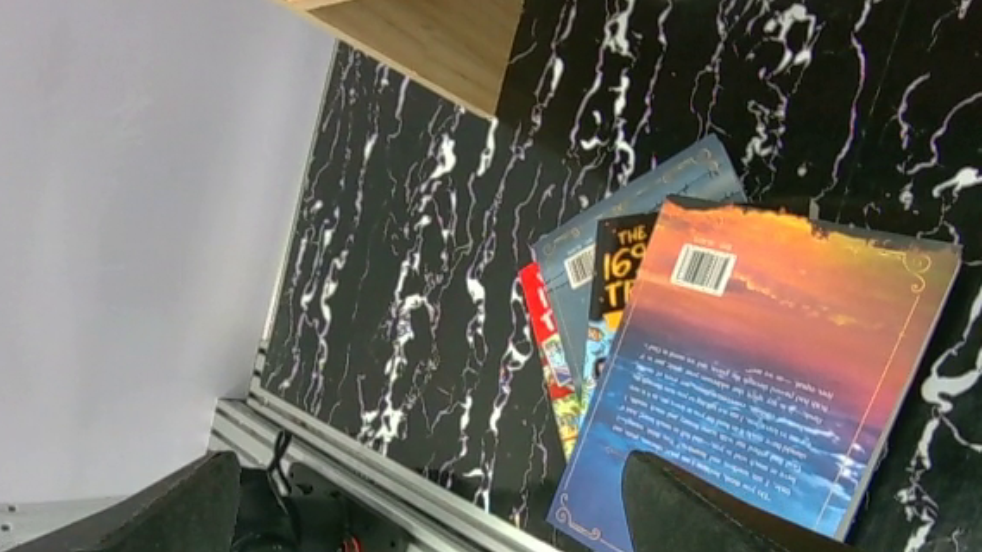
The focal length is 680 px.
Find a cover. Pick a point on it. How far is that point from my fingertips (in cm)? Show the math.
Where the fingertips would meet: at (428, 464), depth ≈ 14.9 cm
Cover: at (777, 420), depth ≈ 33.7 cm
Ahead = object depth - fingertip depth = 33.7 - 14.9 = 18.8 cm
Right of the fingertips ≈ 17.3 cm
Down from the fingertips ≈ 0.2 cm
Total distance = √(ahead² + right² + down²) = √(18.8² + 17.3² + 0.2²) = 25.5 cm
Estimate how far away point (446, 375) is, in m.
0.608
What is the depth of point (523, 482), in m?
0.534
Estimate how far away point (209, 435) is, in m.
0.916
